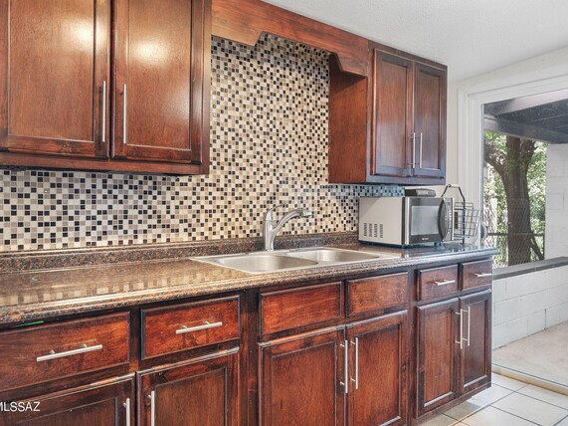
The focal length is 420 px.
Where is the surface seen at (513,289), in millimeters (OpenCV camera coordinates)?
(1739, 577, 3243)

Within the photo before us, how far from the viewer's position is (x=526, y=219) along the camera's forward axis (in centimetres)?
314

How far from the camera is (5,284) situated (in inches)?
54.8

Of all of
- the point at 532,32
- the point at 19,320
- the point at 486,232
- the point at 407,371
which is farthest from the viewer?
the point at 486,232

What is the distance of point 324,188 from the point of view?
8.87 ft

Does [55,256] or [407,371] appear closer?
[55,256]

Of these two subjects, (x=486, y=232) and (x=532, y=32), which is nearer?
(x=532, y=32)

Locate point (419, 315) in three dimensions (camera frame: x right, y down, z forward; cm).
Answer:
(70, 53, 219)

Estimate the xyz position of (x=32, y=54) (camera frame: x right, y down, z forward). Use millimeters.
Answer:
(-840, -529, 1380)

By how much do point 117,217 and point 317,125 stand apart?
53.5 inches

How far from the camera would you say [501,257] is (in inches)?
130

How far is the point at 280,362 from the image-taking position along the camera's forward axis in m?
1.65

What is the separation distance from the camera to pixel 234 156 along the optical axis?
2.27 metres

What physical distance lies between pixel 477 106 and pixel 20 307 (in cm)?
337

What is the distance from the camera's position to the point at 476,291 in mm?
2543

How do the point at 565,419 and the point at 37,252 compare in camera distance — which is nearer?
the point at 37,252

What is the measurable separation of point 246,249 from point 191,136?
761 mm

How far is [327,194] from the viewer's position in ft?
8.92

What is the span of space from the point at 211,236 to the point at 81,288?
0.90 metres

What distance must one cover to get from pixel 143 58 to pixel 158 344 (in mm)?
1062

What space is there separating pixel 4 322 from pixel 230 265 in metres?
1.12

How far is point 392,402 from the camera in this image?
209 centimetres

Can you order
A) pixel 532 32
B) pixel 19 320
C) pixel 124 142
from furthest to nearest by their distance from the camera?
pixel 532 32 > pixel 124 142 > pixel 19 320
